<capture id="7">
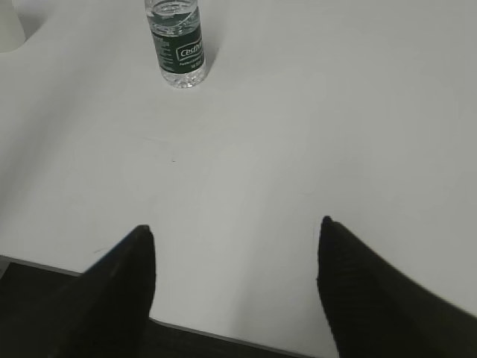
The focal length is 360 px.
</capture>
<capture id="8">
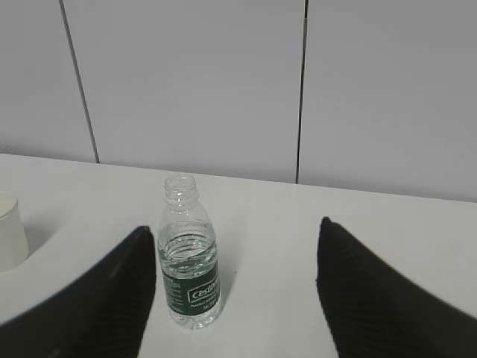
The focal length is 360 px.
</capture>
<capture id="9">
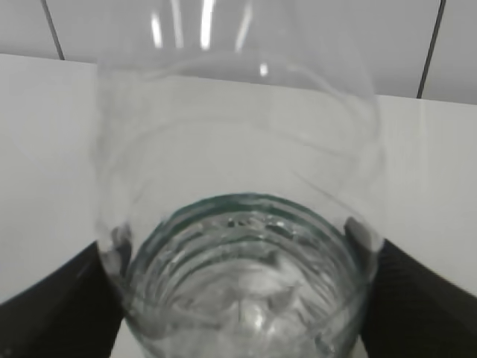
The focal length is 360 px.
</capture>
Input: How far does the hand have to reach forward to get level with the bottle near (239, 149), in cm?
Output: About 16.6 cm
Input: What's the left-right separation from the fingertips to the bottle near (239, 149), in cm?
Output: Right 0.5 cm
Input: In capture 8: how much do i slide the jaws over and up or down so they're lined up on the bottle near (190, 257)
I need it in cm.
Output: Left 4.2 cm; down 15.5 cm
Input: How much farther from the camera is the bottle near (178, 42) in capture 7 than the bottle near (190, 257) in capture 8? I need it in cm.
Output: 7.2 cm
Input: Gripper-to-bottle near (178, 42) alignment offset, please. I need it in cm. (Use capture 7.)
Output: Left 6.1 cm; up 2.7 cm
